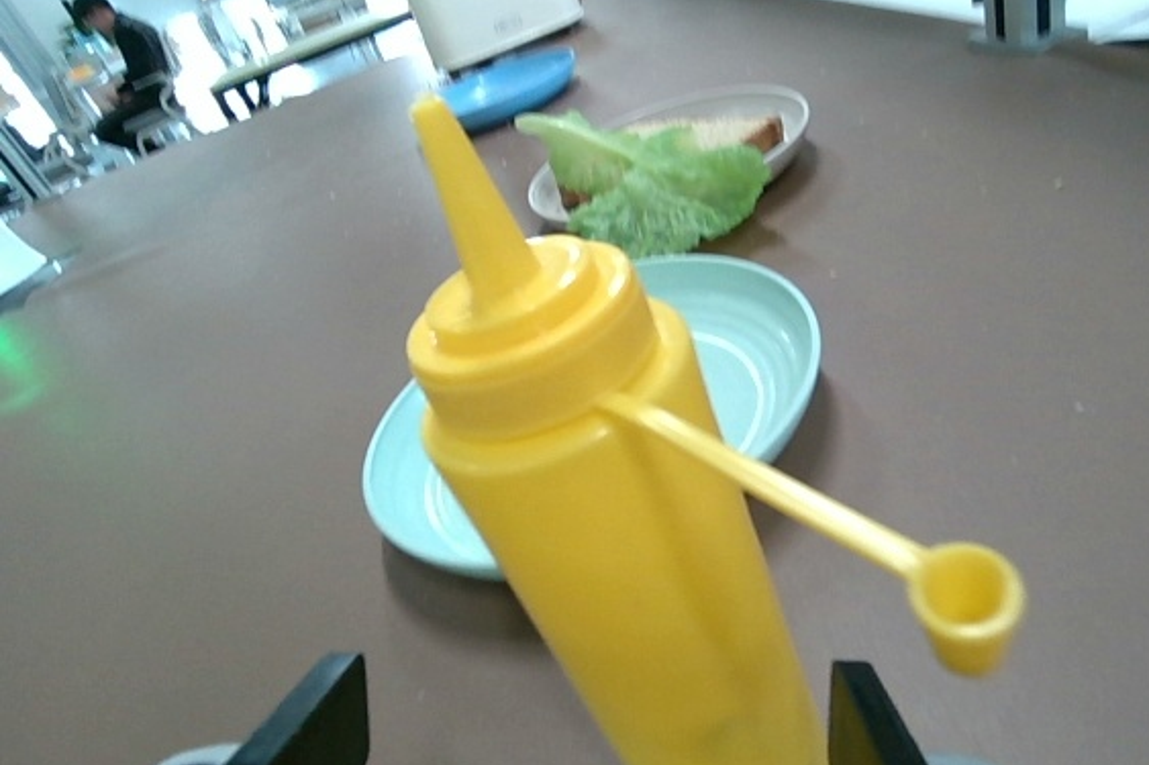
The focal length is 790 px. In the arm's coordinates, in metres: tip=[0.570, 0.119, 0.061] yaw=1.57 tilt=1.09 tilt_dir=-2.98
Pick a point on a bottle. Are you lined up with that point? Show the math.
Bottle: pixel (613, 588)
Spot straight below the gripper: (605, 676)
Gap right in the picture ≈ 0.018 m
Gap up in the picture ≈ -0.017 m (measured in the arm's xy plane; from this camera angle, the point appears above the landing spot)
Picture right, in the arm's axes = (cos(yaw), sin(yaw)) = (cos(1.57), sin(1.57)) = (0.001, 1.000)
Picture up, in the arm's axes = (-sin(yaw), cos(yaw)) = (-1.000, 0.001)
Move = gap right × picture right + gap up × picture up = 0.018 × (0.001, 1.000) + (-0.017) × (-1.000, 0.001) = (0.017, 0.018) m
New position = tip + move = (0.570, 0.119) + (0.017, 0.018) = (0.587, 0.137) m
Distance to move = √(0.017² + 0.018²) = 0.025 m
Lined up (within 0.02 m)? 0.025 ≥ 0.02, so no
